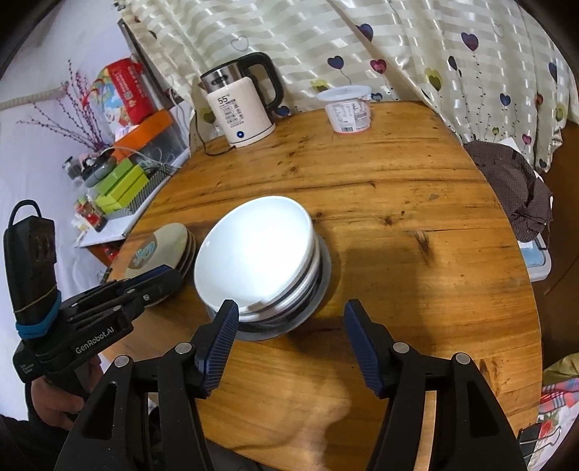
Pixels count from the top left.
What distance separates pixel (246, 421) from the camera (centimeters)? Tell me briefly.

The camera sees pixel (246, 421) at a depth of 15.1 cm.

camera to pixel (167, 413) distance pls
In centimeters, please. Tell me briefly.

The camera sees pixel (167, 413) at a depth of 4.1 cm.

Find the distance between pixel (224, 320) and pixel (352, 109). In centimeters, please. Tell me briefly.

Pixel (224, 320) and pixel (352, 109) are 42.6 cm apart.

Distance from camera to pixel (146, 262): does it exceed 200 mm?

Yep.

